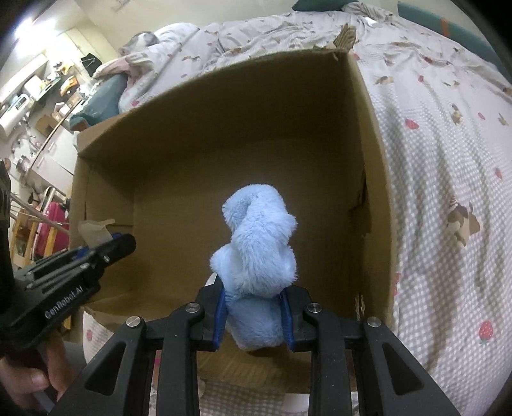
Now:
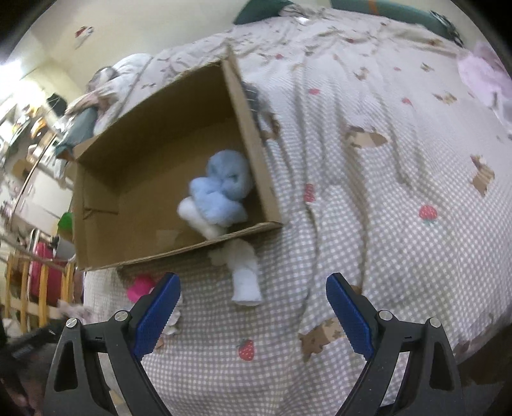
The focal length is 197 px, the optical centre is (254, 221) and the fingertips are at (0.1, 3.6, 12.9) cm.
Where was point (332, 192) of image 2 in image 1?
[416, 285]
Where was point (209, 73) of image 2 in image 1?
[316, 64]
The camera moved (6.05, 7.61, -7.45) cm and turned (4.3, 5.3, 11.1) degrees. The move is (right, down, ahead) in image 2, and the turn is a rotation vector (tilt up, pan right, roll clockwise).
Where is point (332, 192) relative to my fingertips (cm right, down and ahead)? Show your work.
Same point in image 1: (416, 285)
Lens distortion: too large to triangulate
Depth by eye: about 21.8 cm
Right of the camera: about 9.2 cm
Down from the camera: about -3.5 cm
Offset = (right, down, depth) - fingertips = (9.2, -3.5, 21.8) - (0.1, 3.6, 12.9) = (9.1, -7.1, 8.9) cm
Is that point where the fingertips would close? no
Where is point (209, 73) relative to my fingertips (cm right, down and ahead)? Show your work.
Same point in image 1: (316, 64)
Lens distortion: too large to triangulate
Depth by eye: about 16.9 cm
Right of the camera: about -5.0 cm
Down from the camera: about -16.6 cm
Offset = (right, down, depth) - fingertips = (-5.0, -16.6, 16.9) - (0.1, 3.6, 12.9) = (-5.1, -20.2, 4.0) cm
Is that point where the fingertips would close? no
